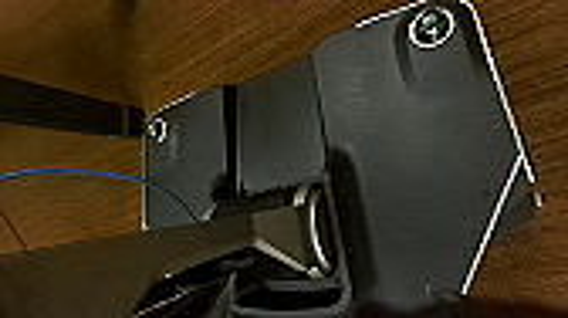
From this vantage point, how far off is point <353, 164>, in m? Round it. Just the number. 0.44
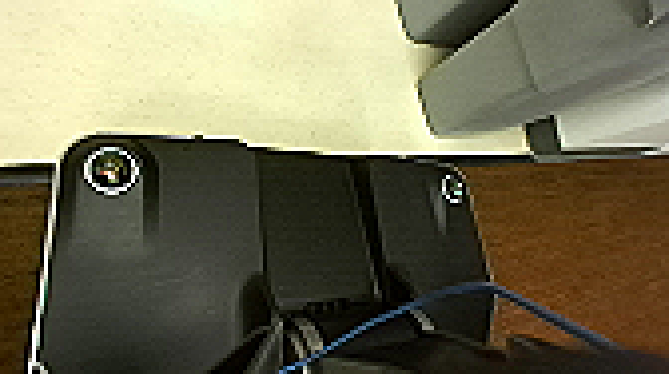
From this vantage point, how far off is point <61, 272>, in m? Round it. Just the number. 0.39
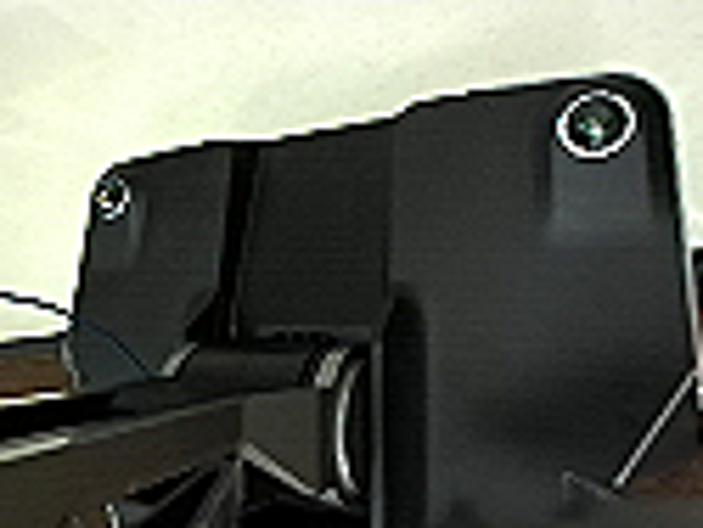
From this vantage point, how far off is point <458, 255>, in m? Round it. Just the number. 0.45
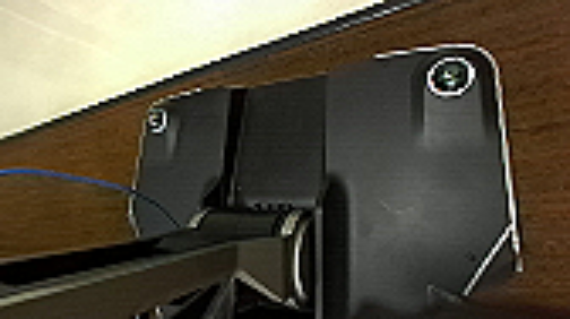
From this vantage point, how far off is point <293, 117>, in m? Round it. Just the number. 0.56
